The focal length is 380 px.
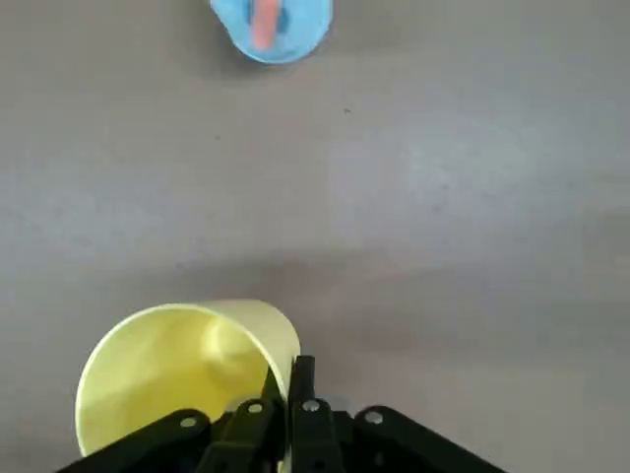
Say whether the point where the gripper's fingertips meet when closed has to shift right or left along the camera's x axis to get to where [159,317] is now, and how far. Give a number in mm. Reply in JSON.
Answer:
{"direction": "left", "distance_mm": 58}

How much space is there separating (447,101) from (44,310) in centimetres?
37.8

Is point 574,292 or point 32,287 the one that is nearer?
point 574,292

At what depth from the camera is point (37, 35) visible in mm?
319

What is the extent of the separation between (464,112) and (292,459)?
26.7cm

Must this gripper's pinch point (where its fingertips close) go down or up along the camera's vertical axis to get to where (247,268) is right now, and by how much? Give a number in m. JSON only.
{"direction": "up", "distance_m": 0.030}

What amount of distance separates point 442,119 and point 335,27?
4.21 inches

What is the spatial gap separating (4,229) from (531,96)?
1.456 feet

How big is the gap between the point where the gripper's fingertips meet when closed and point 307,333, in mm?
149

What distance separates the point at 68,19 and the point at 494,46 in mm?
340

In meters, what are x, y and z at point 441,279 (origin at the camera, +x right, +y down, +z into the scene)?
(0.094, 0.031, 0.287)

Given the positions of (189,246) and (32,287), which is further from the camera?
(32,287)

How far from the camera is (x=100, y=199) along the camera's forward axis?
320 millimetres

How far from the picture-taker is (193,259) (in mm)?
312

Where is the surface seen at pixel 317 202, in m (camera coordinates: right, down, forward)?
(0.001, -0.028, 0.296)

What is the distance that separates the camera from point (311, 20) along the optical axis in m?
0.254

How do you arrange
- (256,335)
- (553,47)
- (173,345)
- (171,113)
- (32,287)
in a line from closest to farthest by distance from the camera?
(256,335) → (173,345) → (553,47) → (171,113) → (32,287)

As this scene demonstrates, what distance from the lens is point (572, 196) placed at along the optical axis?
10.66 inches

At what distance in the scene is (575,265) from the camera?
10.76 inches

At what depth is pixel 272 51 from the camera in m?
0.275

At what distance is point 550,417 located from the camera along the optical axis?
0.923ft

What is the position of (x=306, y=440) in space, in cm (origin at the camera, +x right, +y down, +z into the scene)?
(-0.2, 4.7, 8.8)

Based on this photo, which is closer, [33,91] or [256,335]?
[256,335]

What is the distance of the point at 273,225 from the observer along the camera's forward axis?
0.990ft

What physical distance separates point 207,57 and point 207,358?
0.231 m

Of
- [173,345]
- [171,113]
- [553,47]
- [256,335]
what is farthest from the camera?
[171,113]

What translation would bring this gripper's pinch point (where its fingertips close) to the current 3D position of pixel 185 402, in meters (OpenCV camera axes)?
(-0.054, 0.024, 0.025)
